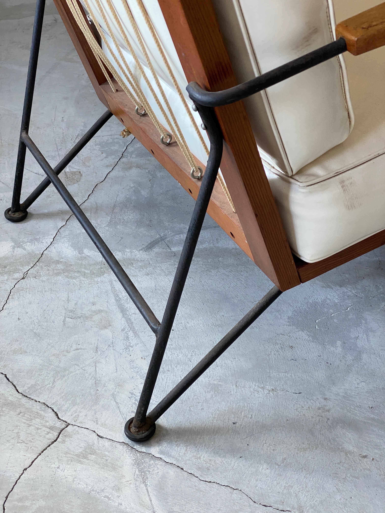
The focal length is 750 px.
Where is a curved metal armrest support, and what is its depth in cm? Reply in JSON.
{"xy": [266, 78], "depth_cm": 72.9}
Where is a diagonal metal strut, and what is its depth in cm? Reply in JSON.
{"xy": [93, 235], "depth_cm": 117.9}
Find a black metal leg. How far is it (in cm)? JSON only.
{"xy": [179, 279], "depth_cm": 91.4}
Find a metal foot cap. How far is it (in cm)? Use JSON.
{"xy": [138, 435], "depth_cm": 104.2}
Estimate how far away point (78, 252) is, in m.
1.398
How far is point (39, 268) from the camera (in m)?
1.376
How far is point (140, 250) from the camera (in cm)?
137.6
